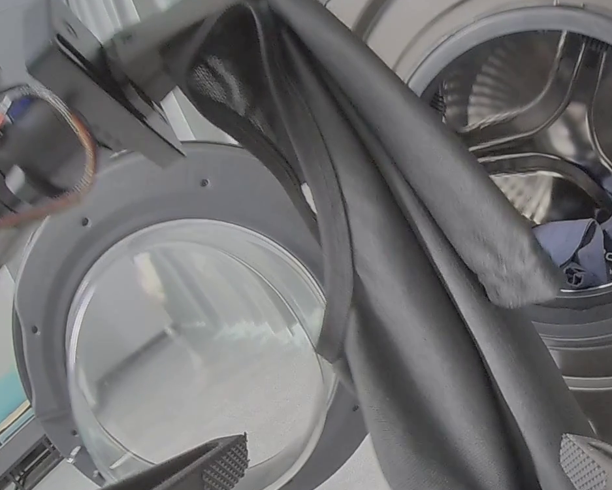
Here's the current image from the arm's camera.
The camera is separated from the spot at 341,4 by 0.291 m.
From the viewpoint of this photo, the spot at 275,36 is 0.147 m away.
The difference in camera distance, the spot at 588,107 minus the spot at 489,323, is 0.227 m.
